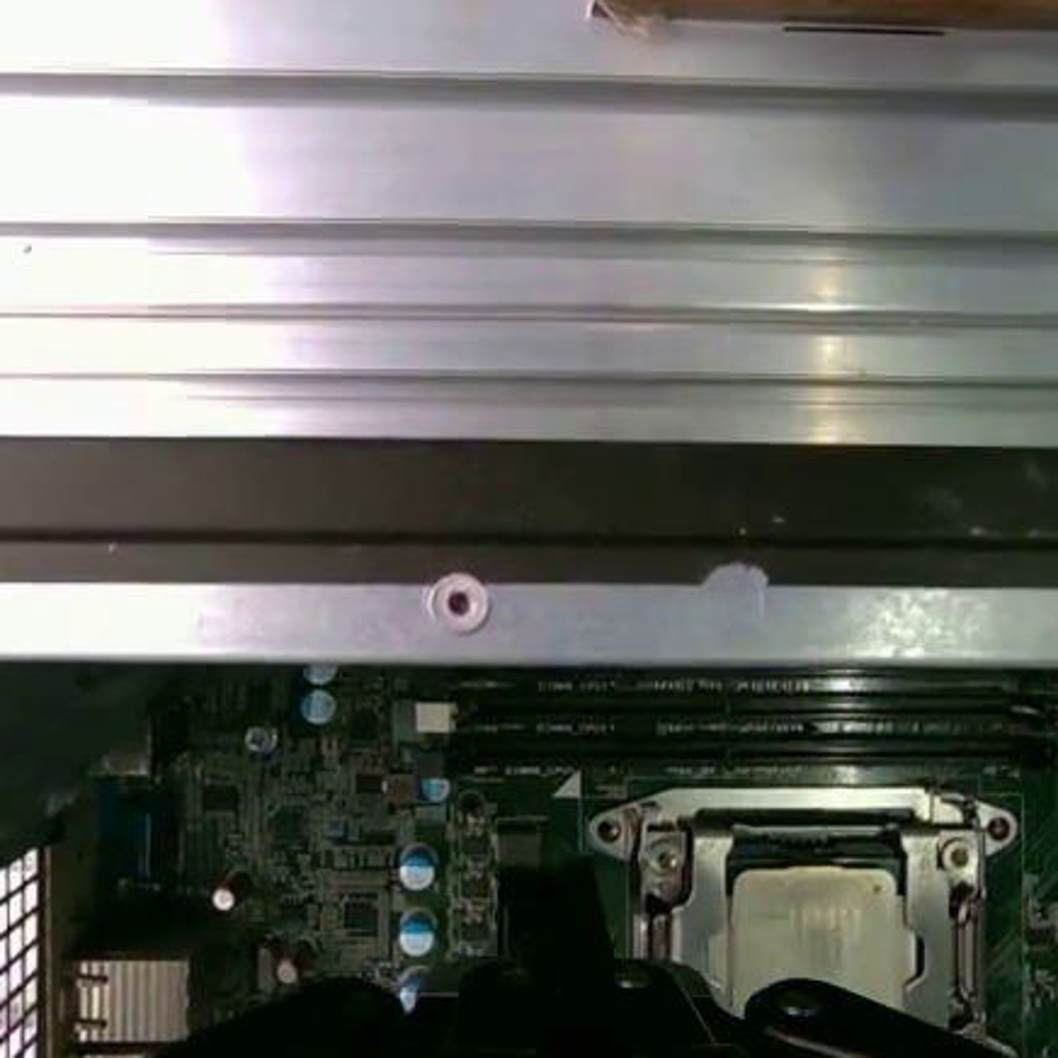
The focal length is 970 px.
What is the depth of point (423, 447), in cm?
7.8
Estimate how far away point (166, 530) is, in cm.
7.8
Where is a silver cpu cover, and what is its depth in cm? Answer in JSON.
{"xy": [789, 821], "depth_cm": 22.5}
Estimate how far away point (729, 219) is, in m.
0.258
